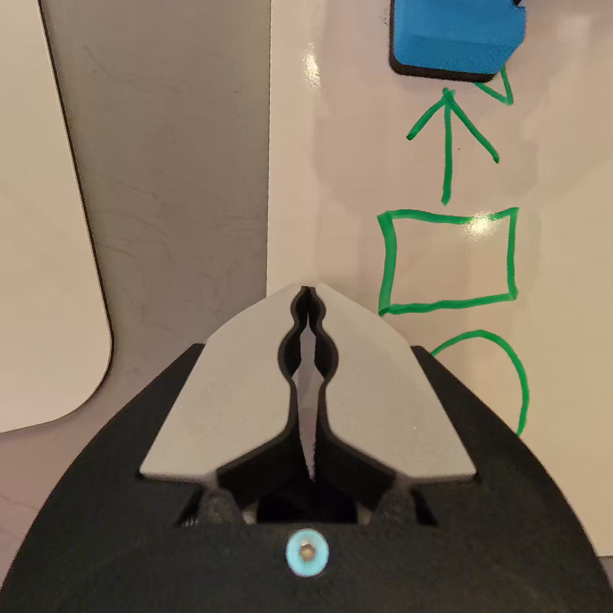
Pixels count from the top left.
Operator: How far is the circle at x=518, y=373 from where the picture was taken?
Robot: 15.2 centimetres
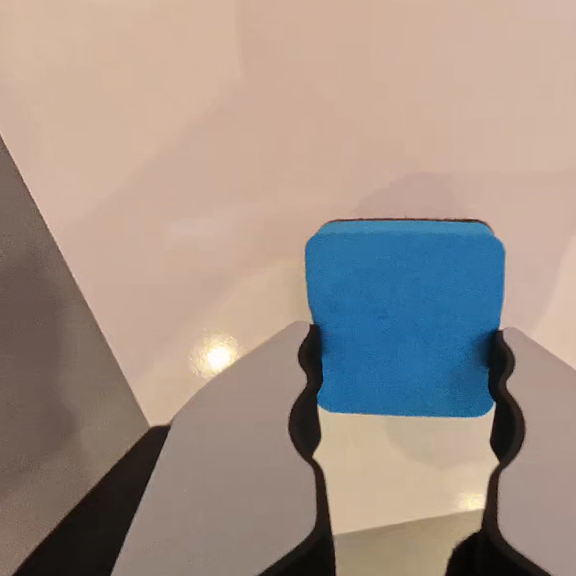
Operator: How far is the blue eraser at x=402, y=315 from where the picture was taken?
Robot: 13.0 centimetres
